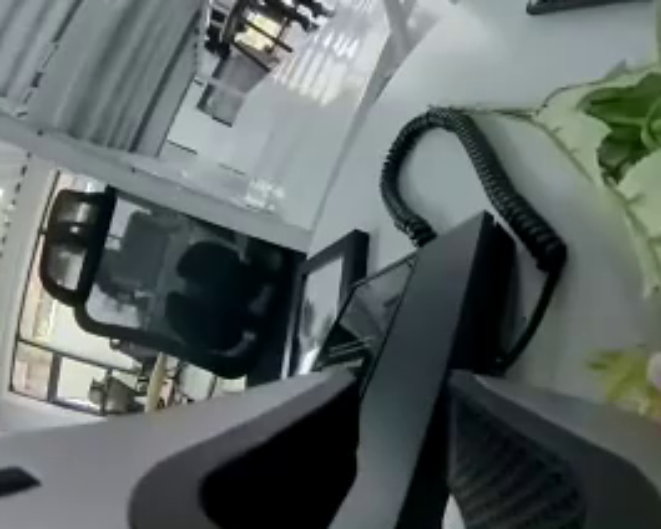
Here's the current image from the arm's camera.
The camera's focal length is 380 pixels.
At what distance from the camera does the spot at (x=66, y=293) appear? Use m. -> approximately 1.059 m
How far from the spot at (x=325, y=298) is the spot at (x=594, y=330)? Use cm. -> approximately 23.4 cm
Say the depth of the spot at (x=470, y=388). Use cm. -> approximately 9.6 cm
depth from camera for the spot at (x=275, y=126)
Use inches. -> approximately 43.0 in
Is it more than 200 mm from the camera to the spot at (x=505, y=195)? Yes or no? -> no
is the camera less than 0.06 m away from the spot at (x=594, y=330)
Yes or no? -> no
